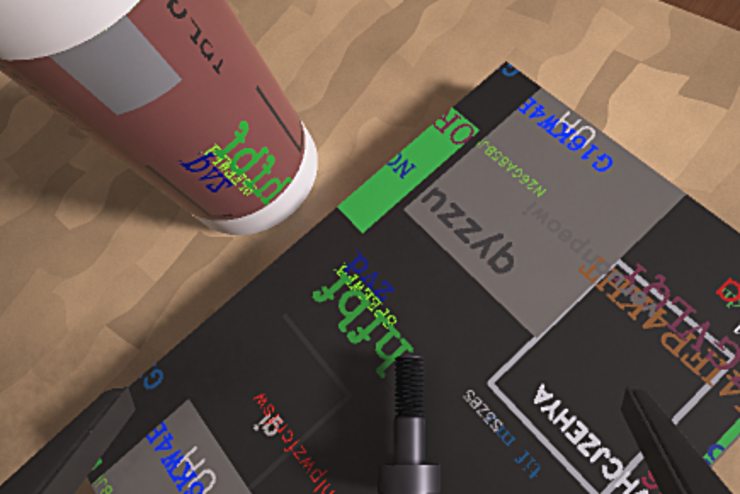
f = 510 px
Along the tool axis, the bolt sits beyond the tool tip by 3 centimeters.
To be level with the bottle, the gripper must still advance 7 centimeters.
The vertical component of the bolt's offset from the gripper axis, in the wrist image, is 5 centimeters down.
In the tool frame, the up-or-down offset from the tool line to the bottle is 5 centimeters up.
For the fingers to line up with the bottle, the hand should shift 6 centimeters to the left.
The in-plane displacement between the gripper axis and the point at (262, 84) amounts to 5 centimeters to the left and 5 centimeters up.
